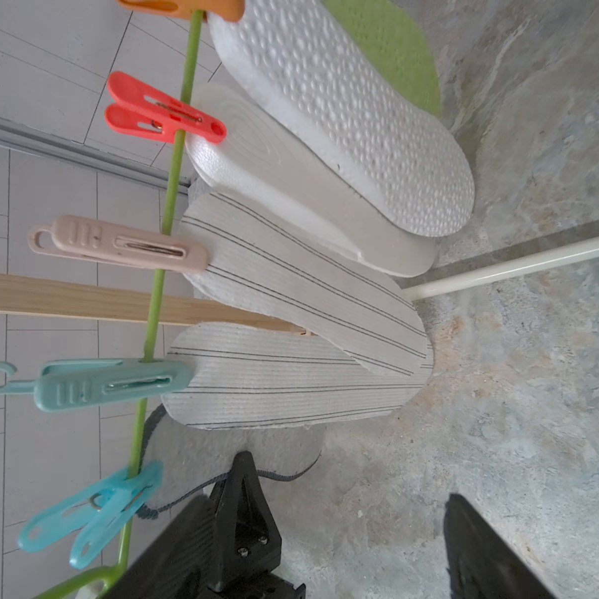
Q: Is the plain pale insole at x=300, y=197 to the gripper's left or to its right? Tell me briefly.
A: Should be left.
Q: closer to the fingers: the striped insole at x=289, y=384 or the red pin at x=159, y=117
Tell me briefly.
A: the striped insole
Q: To aim at the white dotted insole at x=352, y=120, where should the TCP go, across and up or down? Tell me briefly.
A: Just 1.5 cm to the right and 9.6 cm up.
Q: At what distance from the camera does the white dotted insole at x=352, y=120 appear? Tell me briefly.
A: Approximately 18.7 cm.
Q: In which direction and by how much should the end effector translate sideways to align with the beige pin at x=118, y=247? Tell me briefly.
A: 8.9 cm to the left, roughly.
